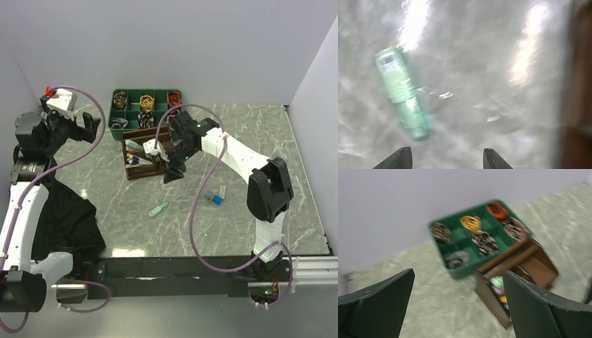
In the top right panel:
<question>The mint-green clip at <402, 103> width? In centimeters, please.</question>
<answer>2.7</answer>
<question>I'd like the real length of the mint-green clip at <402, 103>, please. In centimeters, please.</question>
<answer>8.6</answer>
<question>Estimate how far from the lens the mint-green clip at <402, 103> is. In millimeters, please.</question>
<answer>262</answer>
